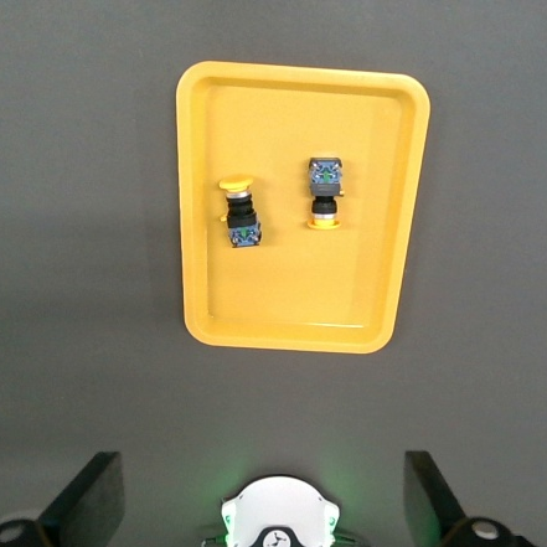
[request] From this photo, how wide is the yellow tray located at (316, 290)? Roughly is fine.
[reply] About 27 centimeters across.
